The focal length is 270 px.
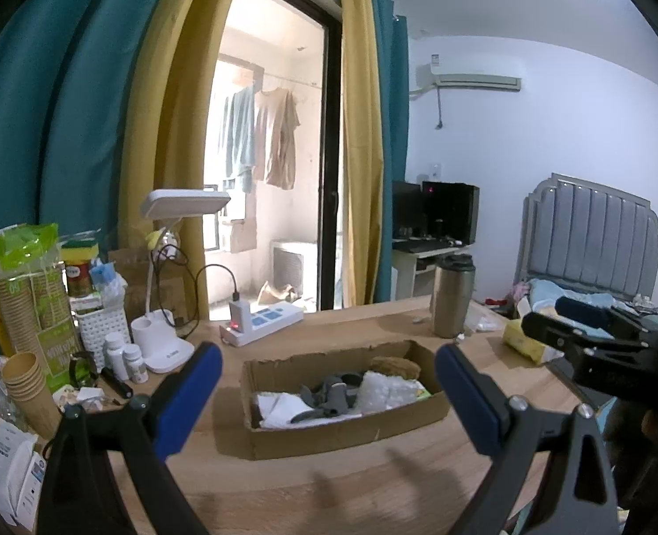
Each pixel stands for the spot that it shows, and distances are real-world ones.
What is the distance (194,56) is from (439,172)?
6.503 ft

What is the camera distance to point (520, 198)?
172.7 cm

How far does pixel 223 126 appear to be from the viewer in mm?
1592

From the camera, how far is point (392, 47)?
4.680 feet

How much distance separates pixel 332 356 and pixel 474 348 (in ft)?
1.032

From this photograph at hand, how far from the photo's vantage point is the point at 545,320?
0.138 meters

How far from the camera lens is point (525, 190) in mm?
1682

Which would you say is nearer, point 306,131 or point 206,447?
point 206,447

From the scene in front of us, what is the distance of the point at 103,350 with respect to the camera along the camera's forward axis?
1.051 feet

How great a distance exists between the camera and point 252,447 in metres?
0.231

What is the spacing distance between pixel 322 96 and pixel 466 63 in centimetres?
148.6

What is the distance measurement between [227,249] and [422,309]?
2.109 meters

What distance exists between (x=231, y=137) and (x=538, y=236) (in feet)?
7.831

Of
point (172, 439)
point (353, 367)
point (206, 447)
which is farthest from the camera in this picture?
point (353, 367)

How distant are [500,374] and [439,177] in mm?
1959

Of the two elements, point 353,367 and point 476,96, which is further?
point 476,96

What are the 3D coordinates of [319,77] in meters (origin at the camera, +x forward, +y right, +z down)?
(1.450, -0.062, -1.240)

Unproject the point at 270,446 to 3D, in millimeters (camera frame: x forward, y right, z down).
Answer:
(234, -61, 188)

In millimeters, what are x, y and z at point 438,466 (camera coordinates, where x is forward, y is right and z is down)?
(230, 127, 228)

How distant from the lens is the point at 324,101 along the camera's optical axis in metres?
1.236

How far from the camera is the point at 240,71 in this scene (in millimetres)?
1385

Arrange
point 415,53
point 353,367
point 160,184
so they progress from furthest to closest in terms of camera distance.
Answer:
1. point 415,53
2. point 160,184
3. point 353,367

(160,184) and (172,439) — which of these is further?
(160,184)
